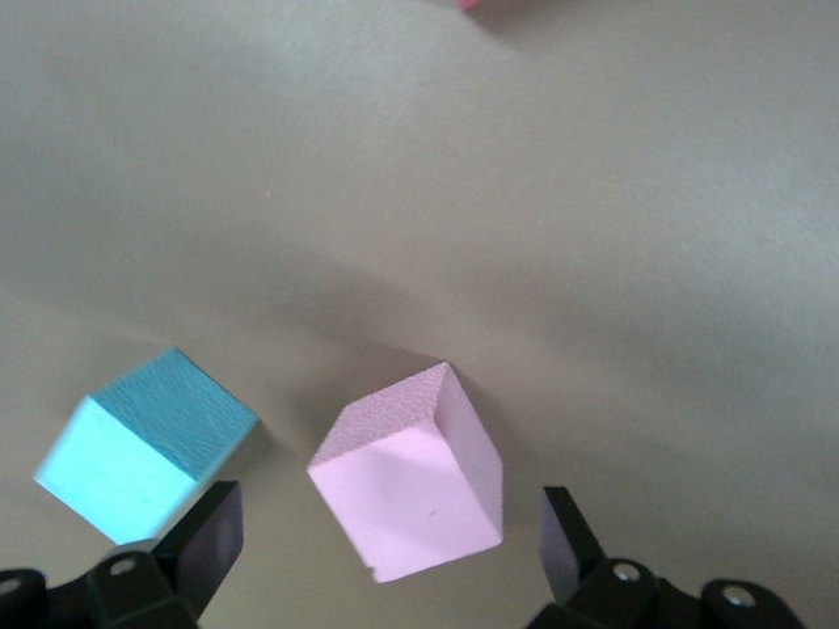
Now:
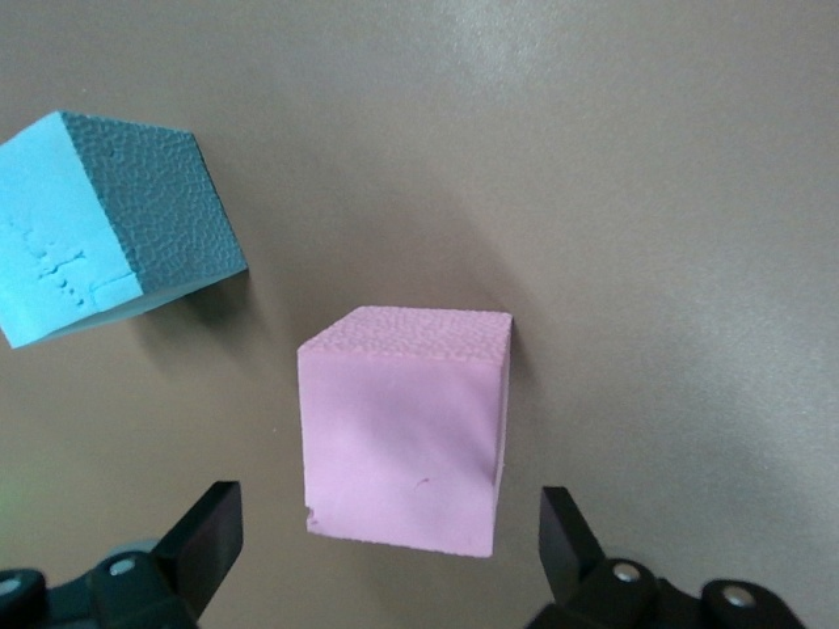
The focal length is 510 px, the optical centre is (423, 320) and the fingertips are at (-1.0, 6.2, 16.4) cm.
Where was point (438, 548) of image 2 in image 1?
[464, 553]
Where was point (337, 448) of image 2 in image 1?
[367, 520]
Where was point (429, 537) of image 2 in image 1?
[455, 548]
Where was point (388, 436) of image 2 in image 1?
[394, 496]
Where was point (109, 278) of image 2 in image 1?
[170, 482]
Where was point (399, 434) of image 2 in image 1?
[400, 491]
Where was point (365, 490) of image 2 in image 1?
[398, 538]
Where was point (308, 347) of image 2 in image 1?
[313, 465]
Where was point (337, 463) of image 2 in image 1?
[372, 529]
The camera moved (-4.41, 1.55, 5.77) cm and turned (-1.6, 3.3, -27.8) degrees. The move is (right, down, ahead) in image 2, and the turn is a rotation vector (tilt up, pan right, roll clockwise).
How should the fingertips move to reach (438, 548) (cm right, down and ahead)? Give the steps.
Match in image 1: (464, 553)
Lens distortion: small
Without the rotation = (464, 553) rotated by (1.6, -3.3, 27.8) degrees = (326, 523)
Parallax in x = 326 - 438 = -112 px
Pixels from centre = 326 - 423 = -97 px
Depth = (focal length * move right - pixels from centre * move ahead) / parallax = (510 * (-4.41) - (-97) * 5.77) / (-112) = (-2249.1 - (-559.69)) / (-112) = -1689.41 / (-112) = 15.1 cm
Right of the camera = (x - centre x) * depth / focal length = (438 - 423) * 15.1 / 510 = 0.4 cm
Down from the camera = (y - centre y) * depth / focal length = (548 - 320) * 15.1 / 510 = 6.8 cm
Offset = (right, down, depth) - fingertips = (0.4, 6.8, 15.1) - (-1.0, 6.2, 16.4) = (1.4, 0.6, -1.3) cm
Between the fingers? yes
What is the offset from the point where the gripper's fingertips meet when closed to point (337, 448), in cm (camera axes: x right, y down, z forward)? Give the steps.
Match in image 1: (367, 520)
Lens distortion: small
Without the rotation = (367, 520) rotated by (1.6, -3.3, 27.8) degrees = (255, 451)
Parallax in x = 255 - 337 = -82 px
Pixels from centre = 255 - 423 = -168 px
Depth = (focal length * move right - pixels from centre * move ahead) / parallax = (510 * (-4.41) - (-168) * 5.77) / (-82) = (-2249.1 - (-969.36)) / (-82) = -1279.74 / (-82) = 15.6 cm
Right of the camera = (x - centre x) * depth / focal length = (337 - 423) * 15.6 / 510 = -2.6 cm
Down from the camera = (y - centre y) * depth / focal length = (448 - 320) * 15.6 / 510 = 3.9 cm
Offset = (right, down, depth) - fingertips = (-2.6, 3.9, 15.6) - (-1.0, 6.2, 16.4) = (-1.6, -2.3, -0.8) cm
Between the fingers? no
